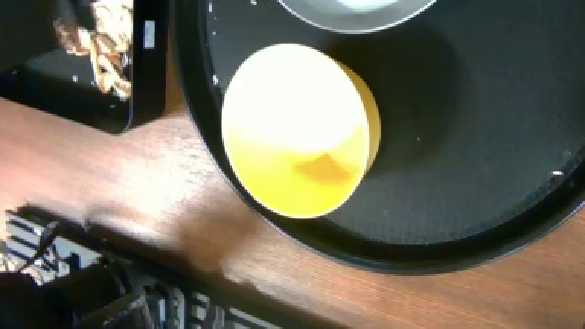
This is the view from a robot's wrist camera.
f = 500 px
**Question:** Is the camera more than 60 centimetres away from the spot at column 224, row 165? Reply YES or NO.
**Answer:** NO

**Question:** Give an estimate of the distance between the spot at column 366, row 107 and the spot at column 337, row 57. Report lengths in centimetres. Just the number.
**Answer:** 5.6

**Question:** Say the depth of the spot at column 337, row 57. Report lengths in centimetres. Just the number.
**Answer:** 36.4

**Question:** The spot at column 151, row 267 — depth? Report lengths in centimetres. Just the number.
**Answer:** 51.2

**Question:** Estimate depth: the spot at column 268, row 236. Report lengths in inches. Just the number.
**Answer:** 17.3

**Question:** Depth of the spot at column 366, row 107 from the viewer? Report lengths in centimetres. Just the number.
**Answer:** 32.9

